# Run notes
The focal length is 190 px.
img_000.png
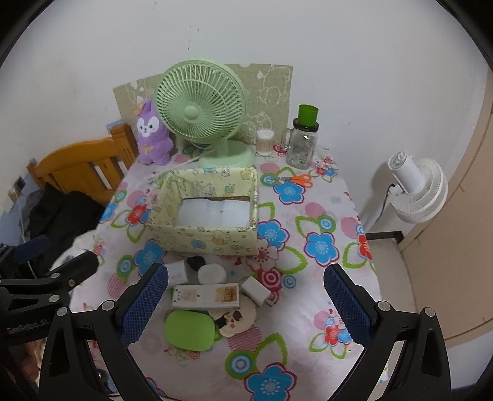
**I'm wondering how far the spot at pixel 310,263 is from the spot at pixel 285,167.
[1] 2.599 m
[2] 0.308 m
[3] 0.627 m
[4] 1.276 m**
[2]

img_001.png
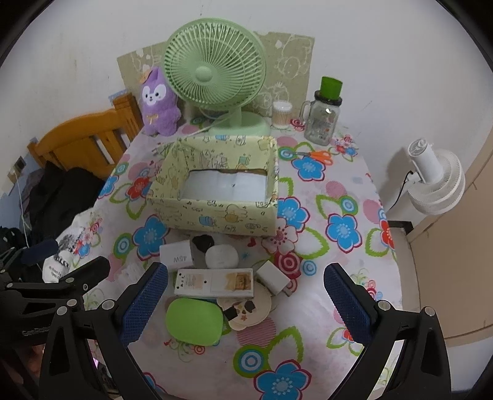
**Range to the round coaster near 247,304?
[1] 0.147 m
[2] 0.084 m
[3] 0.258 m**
[3]

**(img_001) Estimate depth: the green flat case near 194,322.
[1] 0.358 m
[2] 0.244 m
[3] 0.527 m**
[2]

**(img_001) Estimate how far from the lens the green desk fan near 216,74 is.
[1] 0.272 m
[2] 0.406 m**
[1]

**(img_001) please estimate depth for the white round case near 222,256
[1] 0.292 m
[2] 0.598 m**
[1]

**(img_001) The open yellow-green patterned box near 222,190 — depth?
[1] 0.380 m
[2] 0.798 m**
[1]

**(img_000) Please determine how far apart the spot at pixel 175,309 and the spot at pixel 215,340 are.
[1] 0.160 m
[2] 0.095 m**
[2]

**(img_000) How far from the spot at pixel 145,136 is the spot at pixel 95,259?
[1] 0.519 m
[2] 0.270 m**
[1]

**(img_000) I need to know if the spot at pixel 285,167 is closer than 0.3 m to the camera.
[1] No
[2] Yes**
[1]

